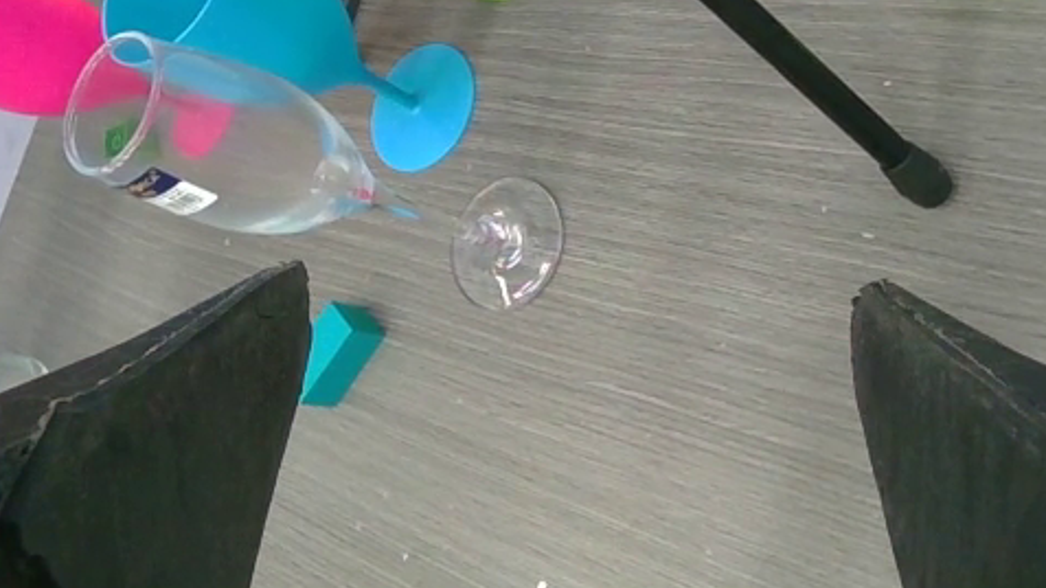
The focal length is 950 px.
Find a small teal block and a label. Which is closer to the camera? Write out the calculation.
Small teal block: pixel (349, 334), depth ≈ 48.4 cm
Label: pixel (156, 187), depth ≈ 30.3 cm
Compare the depths: 30.3 < 48.4
Closer to the camera: label
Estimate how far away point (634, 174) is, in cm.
44.6
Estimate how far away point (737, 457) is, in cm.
38.4
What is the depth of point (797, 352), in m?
0.38
